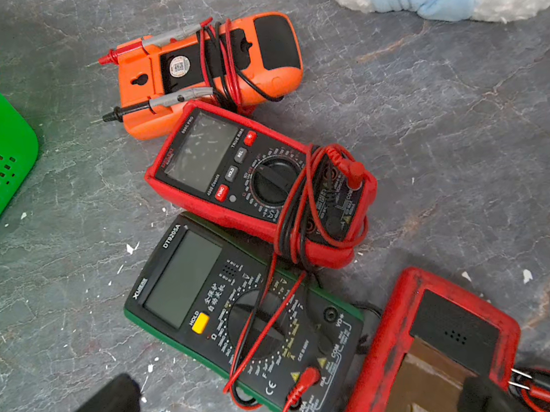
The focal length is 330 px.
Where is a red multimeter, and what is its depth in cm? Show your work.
Location: (229, 169)
Edge pixels: (243, 230), (287, 137)
Size in the image = √((287 − 243)² + (230 − 137)²) = 103 px
Physical size ≈ 7.5 cm
Distance = focal length × physical size / size in the image = 330 × 7.5 / 103 = 24.0 cm
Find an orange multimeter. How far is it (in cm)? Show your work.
Location: (166, 74)
Edge pixels: (120, 93), (299, 51)
Size in the image = √((299 − 120)² + (93 − 51)²) = 184 px
Physical size ≈ 16.5 cm
Distance = focal length × physical size / size in the image = 330 × 16.5 / 184 = 29.6 cm
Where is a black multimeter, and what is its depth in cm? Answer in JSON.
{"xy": [192, 298], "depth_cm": 24.6}
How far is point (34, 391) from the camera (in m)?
0.260
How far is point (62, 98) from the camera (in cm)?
34.7
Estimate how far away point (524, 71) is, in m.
0.327
